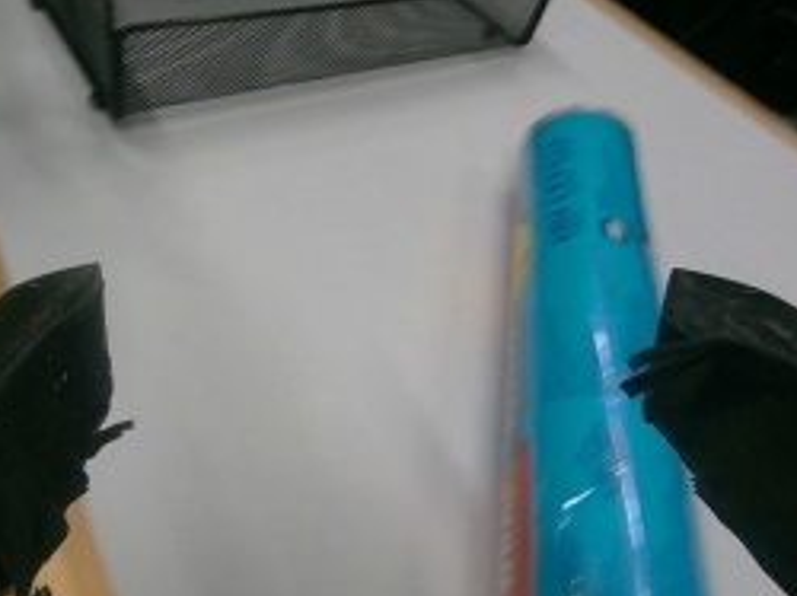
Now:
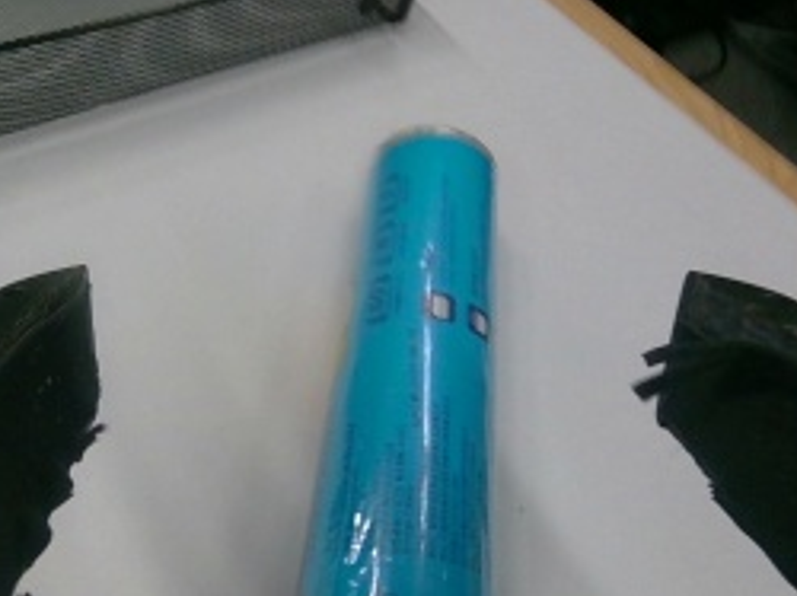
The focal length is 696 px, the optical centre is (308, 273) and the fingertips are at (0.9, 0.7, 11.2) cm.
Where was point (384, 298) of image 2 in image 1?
[562, 225]
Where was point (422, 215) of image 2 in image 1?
[588, 165]
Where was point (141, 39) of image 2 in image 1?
[293, 33]
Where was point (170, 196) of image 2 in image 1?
[336, 162]
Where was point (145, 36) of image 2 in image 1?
[296, 30]
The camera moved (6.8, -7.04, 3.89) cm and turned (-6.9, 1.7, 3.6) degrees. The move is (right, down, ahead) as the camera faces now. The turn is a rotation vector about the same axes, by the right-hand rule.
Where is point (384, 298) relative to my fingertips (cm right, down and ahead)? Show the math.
In image 1: (562, 225)
Lens distortion: small
Without the rotation = (562, 225) rotated by (6.9, -1.7, -3.6) degrees = (537, 125)
Disparity in y = 125 - 298 = -173 px
Pixels from centre = 125 - 273 = -148 px
Depth = (focal length * move down - pixels from centre * move ahead) / disparity = (696 * (-7.04) - (-148) * 3.89) / (-173) = (-4899.84 - (-575.72)) / (-173) = -4324.12 / (-173) = 25.0 cm
Right of the camera = (x - centre x) * depth / focal length = (384 - 308) * 25.0 / 696 = 2.7 cm
Down from the camera = (y - centre y) * depth / focal length = (298 - 273) * 25.0 / 696 = 0.9 cm
Offset = (right, down, depth) - fingertips = (2.7, 0.9, 25.0) - (0.9, 0.7, 11.2) = (1.8, 0.2, 13.8) cm
Is that point where the fingertips would close? no
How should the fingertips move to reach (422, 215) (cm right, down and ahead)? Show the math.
In image 1: (588, 165)
Lens distortion: small
Without the rotation = (588, 165) rotated by (6.9, -1.7, -3.6) degrees = (562, 62)
Disparity in y = 62 - 215 = -153 px
Pixels from centre = 62 - 273 = -211 px
Depth = (focal length * move down - pixels from centre * move ahead) / disparity = (696 * (-7.04) - (-211) * 3.89) / (-153) = (-4899.84 - (-820.79)) / (-153) = -4079.05 / (-153) = 26.7 cm
Right of the camera = (x - centre x) * depth / focal length = (422 - 308) * 26.7 / 696 = 4.4 cm
Down from the camera = (y - centre y) * depth / focal length = (215 - 273) * 26.7 / 696 = -2.2 cm
Offset = (right, down, depth) - fingertips = (4.4, -2.2, 26.7) - (0.9, 0.7, 11.2) = (3.5, -2.9, 15.5) cm
Is that point where the fingertips would close? no
